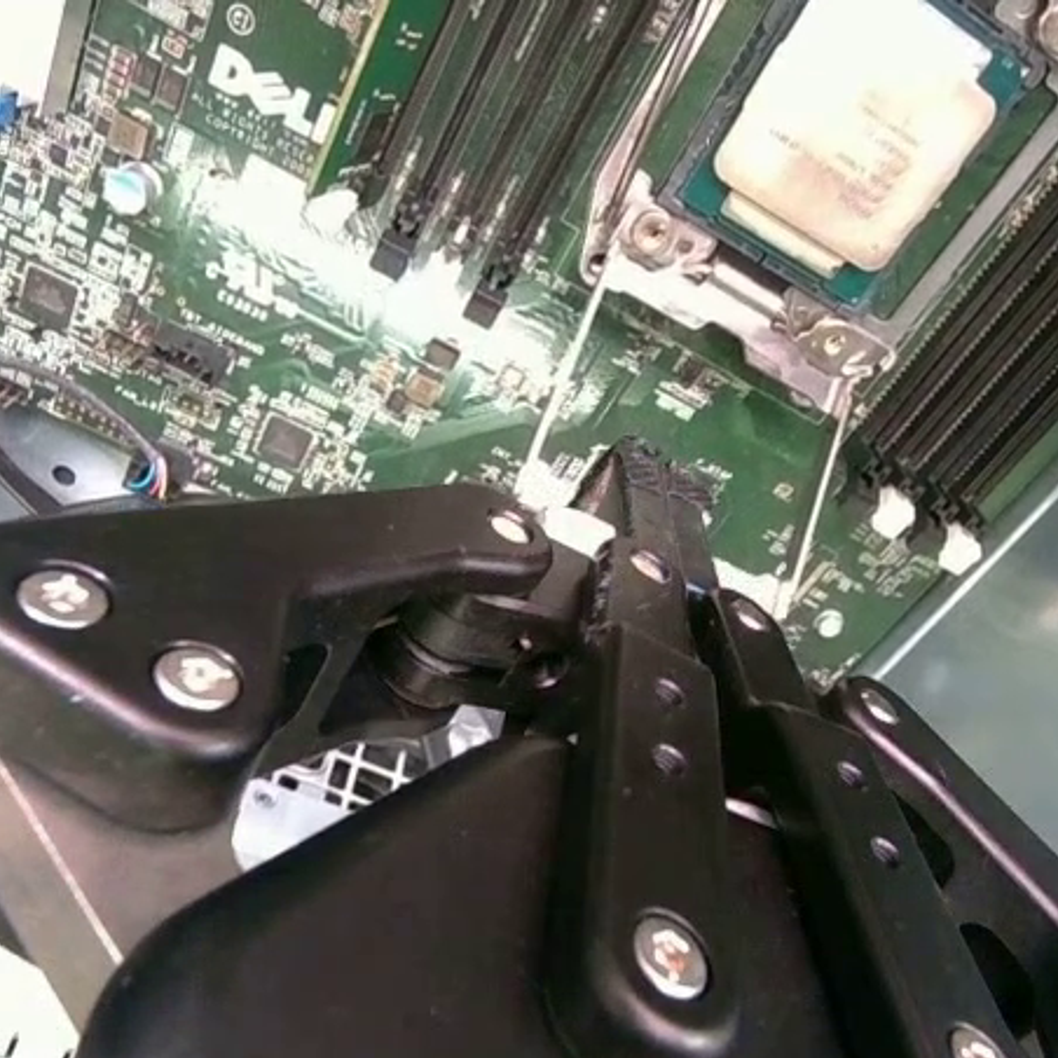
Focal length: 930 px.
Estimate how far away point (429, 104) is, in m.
0.177
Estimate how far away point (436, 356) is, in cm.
20.9
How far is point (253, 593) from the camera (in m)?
0.080
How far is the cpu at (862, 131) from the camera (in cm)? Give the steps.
Actual size ≈ 4.3 cm
Edge pixels: (765, 67), (946, 188)
Size in pixels = √((946 − 765)² + (188 − 67)²) = 218 px
Depth = focal length × actual size ÷ size in pixels = 930 × 4.3 ÷ 218 = 18.3 cm
